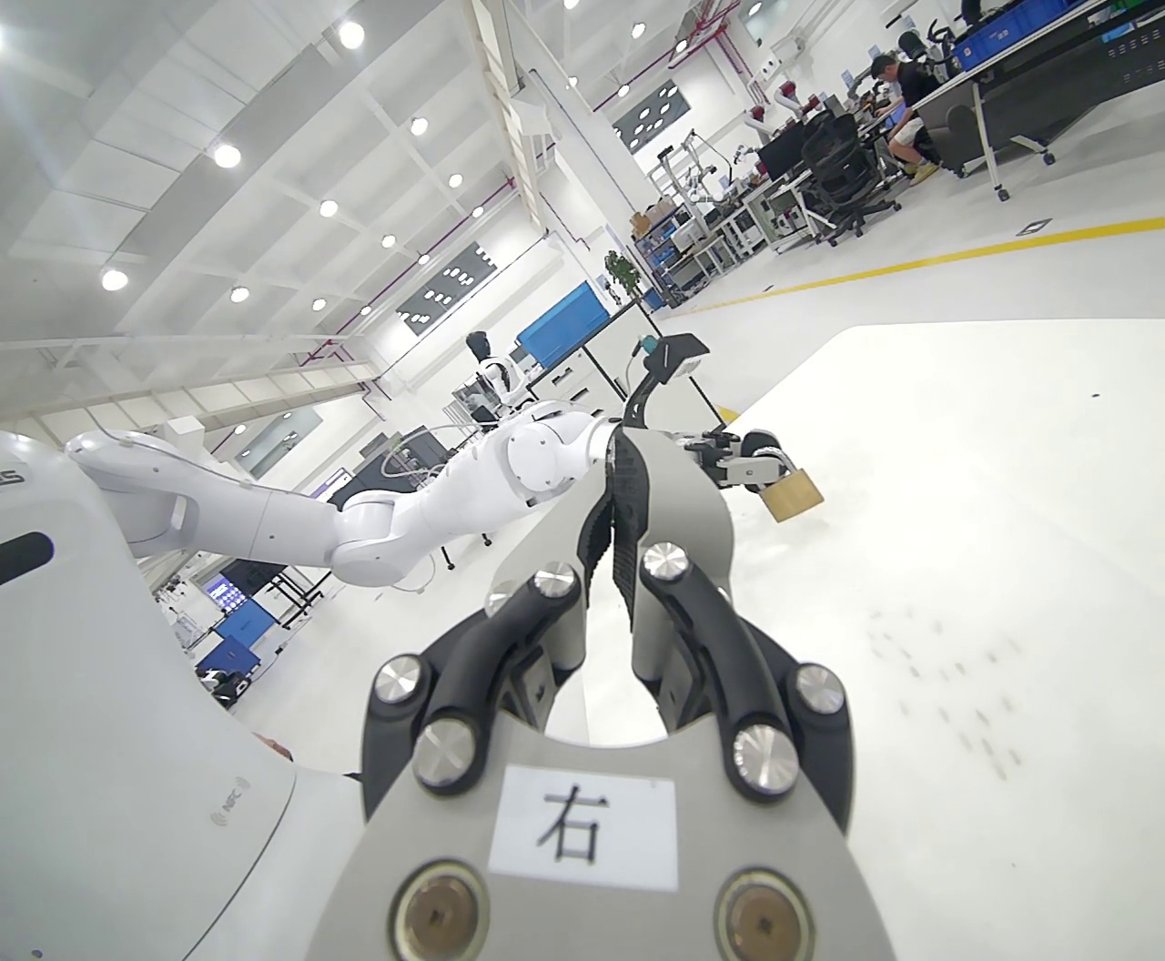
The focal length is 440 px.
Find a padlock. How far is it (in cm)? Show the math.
Pixel: (793, 496)
Edge pixels: (768, 507), (814, 484)
Size in pixels = √((814 − 768)² + (507 − 484)²) = 51 px
Real size ≈ 4.2 cm
Distance from the camera = focal length × real size ÷ size in pixels = 440 × 4.2 ÷ 51 = 36.2 cm
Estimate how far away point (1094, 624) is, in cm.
21.3
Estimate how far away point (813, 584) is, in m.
0.36
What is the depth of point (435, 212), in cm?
559.5
